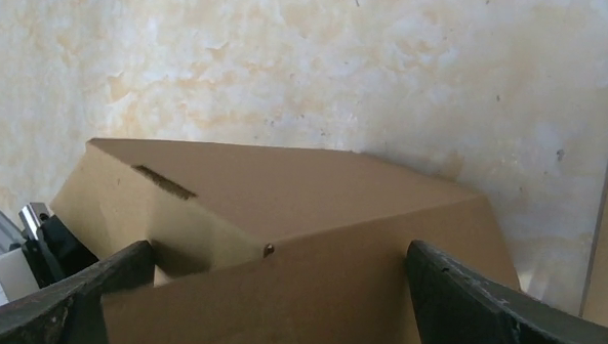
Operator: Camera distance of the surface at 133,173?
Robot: about 5.9 in
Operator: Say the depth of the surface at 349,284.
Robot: about 5.0 in
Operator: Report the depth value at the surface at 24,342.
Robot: about 2.8 in
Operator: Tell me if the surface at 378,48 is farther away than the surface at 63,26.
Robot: nope
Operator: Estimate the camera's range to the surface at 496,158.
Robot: about 9.9 in
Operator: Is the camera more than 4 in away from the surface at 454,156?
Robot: yep
